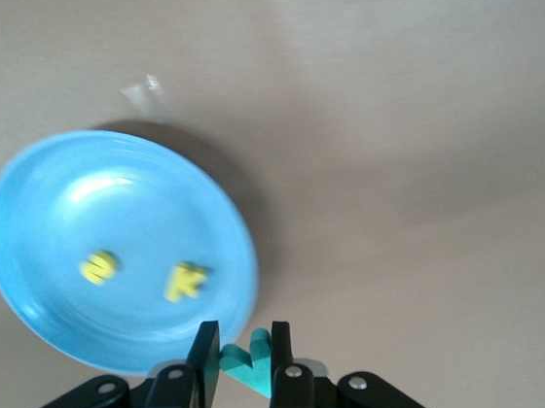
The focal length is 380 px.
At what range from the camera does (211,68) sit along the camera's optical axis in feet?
0.789

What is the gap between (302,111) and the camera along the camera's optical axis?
24.6 centimetres

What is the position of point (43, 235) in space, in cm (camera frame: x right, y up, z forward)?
(-17.3, -2.4, 28.2)

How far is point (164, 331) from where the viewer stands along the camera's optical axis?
12.07 inches

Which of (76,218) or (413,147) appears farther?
(76,218)

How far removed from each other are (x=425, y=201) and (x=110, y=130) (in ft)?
0.736

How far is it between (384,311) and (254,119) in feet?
0.581

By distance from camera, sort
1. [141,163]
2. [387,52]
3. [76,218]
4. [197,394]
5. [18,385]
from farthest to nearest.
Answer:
1. [18,385]
2. [76,218]
3. [141,163]
4. [387,52]
5. [197,394]

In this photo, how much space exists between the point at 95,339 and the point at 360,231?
0.764ft

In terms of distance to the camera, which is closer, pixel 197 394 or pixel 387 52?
pixel 197 394

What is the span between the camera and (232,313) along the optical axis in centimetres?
28.8

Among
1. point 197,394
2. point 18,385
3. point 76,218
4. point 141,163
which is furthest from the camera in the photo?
point 18,385

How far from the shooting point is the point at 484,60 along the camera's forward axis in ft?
0.745

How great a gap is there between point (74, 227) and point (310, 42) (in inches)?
8.48

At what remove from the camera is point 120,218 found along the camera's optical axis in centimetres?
27.7

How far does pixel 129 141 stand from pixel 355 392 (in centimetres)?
20.0

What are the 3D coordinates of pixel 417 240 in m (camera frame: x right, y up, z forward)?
(0.104, -0.026, 0.272)

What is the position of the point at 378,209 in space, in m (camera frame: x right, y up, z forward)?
(0.074, -0.004, 0.266)

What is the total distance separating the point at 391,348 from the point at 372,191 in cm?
13.6

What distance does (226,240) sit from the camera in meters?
0.273

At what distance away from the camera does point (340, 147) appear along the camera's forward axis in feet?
0.828

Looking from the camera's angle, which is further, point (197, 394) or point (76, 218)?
point (76, 218)

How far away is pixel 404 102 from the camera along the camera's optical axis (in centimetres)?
23.9
